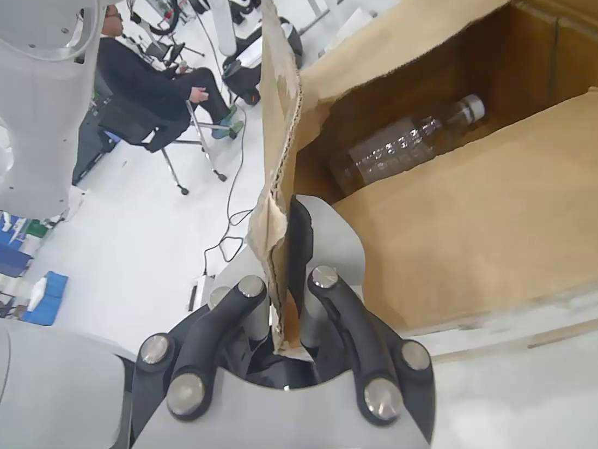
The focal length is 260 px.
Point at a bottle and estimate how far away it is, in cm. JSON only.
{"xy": [408, 142], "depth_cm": 30.1}
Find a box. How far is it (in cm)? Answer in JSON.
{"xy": [536, 214], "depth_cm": 11.7}
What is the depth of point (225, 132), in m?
2.223
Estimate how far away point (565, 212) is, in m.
0.110
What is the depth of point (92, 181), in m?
4.368
